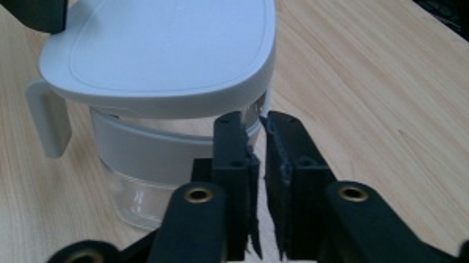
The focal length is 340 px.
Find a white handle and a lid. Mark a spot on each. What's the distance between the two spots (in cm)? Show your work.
White handle: pixel (46, 104), depth ≈ 15.7 cm
Lid: pixel (160, 54), depth ≈ 12.7 cm
Difference in the image plane ≈ 6.1 cm
Depth difference = 15.7 - 12.7 = 3.0 cm
Straight-line distance = sqrt(difference in the image plane^2 + depth difference^2) = sqrt(6.1^2 + 3.0^2) = 6.8 cm
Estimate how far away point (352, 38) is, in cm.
35.7
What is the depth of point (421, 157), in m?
0.271
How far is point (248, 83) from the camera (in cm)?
9.6
